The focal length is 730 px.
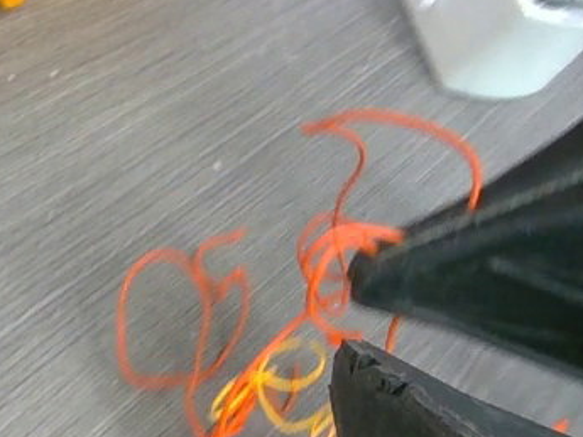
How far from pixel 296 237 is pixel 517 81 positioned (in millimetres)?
209

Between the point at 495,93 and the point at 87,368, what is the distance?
33.3 centimetres

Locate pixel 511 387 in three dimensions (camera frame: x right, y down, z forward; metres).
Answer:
(0.111, 0.089, 0.407)

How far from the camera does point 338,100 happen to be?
0.436m

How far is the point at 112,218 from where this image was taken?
322mm

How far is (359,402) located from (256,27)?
1.068 feet

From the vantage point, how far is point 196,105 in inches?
14.89

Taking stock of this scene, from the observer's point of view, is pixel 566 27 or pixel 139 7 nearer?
pixel 139 7

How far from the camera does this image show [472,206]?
0.214 m

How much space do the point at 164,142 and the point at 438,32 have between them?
21.3 cm

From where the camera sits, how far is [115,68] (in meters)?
0.360

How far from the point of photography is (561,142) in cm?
21.8

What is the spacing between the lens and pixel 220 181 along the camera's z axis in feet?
1.197

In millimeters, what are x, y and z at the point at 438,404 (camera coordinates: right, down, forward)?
(20, 26, 109)

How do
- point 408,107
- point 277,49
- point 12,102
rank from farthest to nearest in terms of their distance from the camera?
point 408,107 > point 277,49 > point 12,102

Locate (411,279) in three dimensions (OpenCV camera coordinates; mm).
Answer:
(32, 17, 212)

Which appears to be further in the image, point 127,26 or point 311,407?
point 127,26

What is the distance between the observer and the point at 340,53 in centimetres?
45.5

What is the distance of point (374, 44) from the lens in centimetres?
47.6

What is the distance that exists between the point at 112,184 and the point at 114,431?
113mm

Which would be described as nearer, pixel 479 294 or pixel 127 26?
pixel 479 294

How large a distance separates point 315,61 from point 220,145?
0.097 meters

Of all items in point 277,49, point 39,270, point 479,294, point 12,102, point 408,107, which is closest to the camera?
point 479,294
